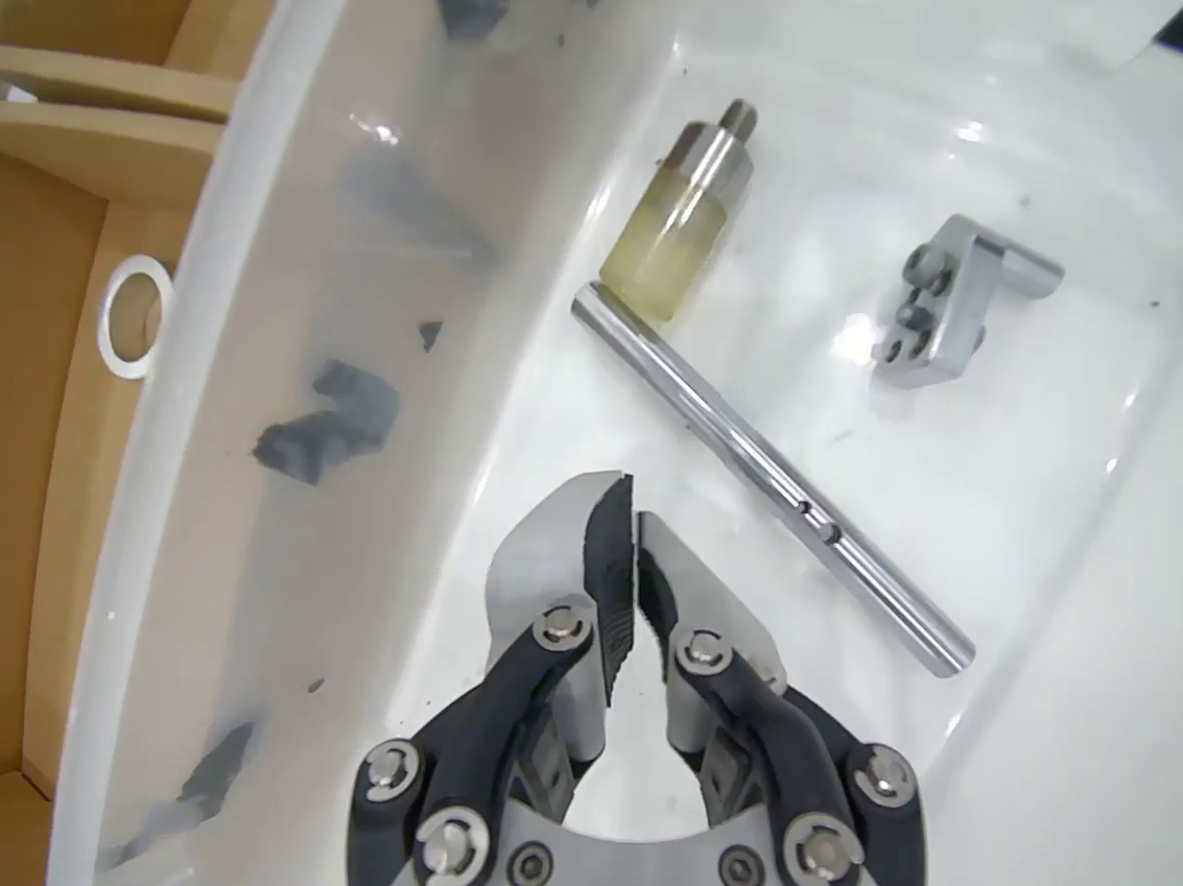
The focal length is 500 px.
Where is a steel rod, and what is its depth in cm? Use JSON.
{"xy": [765, 479], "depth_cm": 14.4}
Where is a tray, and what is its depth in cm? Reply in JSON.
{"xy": [147, 544], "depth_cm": 8.6}
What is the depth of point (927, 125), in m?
0.136
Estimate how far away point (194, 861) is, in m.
0.125
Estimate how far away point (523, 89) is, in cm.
11.6
